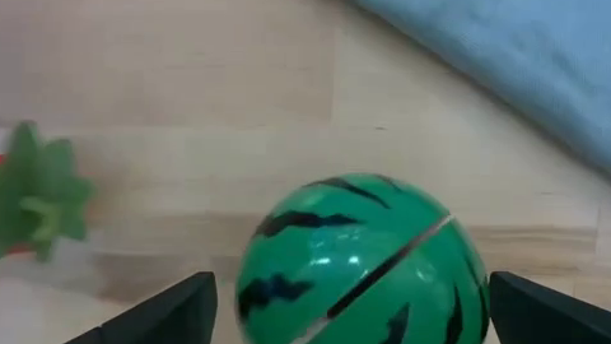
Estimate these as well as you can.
The horizontal offset in the image from the tool tip to the grey cloth at (582, 80) is 58 mm right.
In the wrist camera frame, the gripper points at the grey cloth at (582, 80) by going up.
Depth-wise, along the approach, the grey cloth at (582, 80) lies in front of the fingers by 21 mm.
The range from the camera to the striped melon at (362, 294) is 84 mm.
